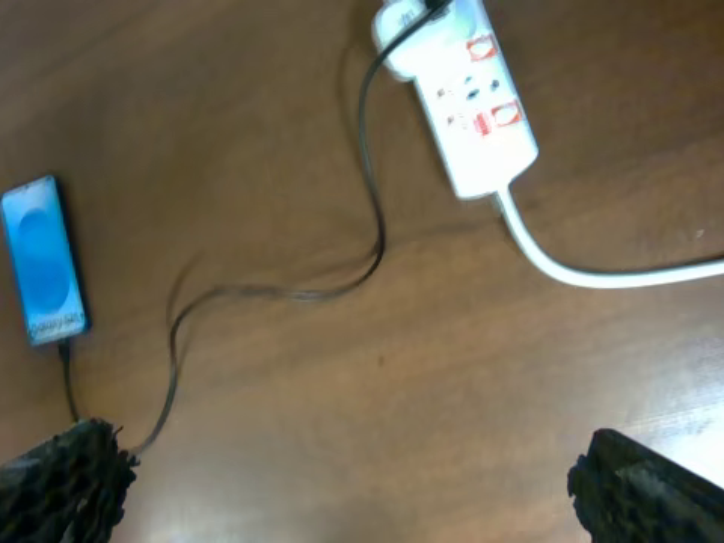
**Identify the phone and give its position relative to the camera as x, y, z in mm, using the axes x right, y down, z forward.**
[-303, 49, 491]

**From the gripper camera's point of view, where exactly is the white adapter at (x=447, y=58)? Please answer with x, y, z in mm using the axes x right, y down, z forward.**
[71, -164, 376]

